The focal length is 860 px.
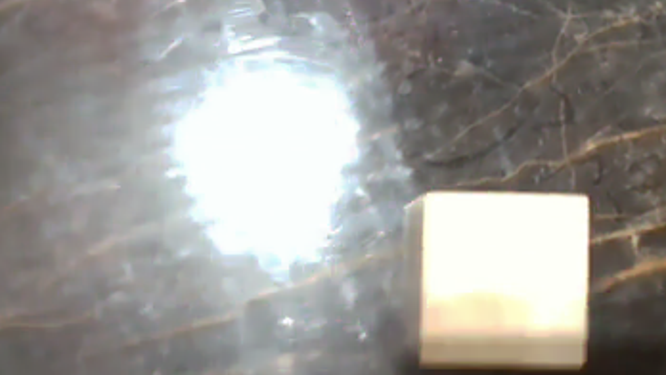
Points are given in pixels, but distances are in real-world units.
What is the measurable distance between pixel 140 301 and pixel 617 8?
198 millimetres

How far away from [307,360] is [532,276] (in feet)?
0.295

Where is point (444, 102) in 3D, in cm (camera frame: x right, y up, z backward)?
(4.0, 3.0, -30.8)

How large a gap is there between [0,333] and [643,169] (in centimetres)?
23.2

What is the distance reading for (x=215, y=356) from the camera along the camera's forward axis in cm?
30.1

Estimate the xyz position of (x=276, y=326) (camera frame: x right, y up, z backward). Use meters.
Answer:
(-0.020, -0.049, -0.302)

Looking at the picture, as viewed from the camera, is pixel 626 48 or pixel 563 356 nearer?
pixel 563 356

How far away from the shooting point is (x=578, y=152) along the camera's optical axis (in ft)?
1.006

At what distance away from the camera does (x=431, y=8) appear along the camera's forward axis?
31.2 centimetres

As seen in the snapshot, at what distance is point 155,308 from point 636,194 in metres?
0.174

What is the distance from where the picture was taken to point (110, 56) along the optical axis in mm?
310

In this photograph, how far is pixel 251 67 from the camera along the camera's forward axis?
1.015ft

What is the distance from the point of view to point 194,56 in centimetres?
31.0

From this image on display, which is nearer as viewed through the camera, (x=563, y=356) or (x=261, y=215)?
(x=563, y=356)

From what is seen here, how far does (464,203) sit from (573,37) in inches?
3.70

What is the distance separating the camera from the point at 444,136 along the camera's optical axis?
0.307 metres

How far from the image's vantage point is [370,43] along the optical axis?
12.22 inches

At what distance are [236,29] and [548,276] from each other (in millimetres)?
140

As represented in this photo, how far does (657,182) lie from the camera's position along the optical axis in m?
0.306

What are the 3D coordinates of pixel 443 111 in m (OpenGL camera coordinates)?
(0.039, 0.027, -0.308)

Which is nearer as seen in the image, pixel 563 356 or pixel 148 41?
pixel 563 356
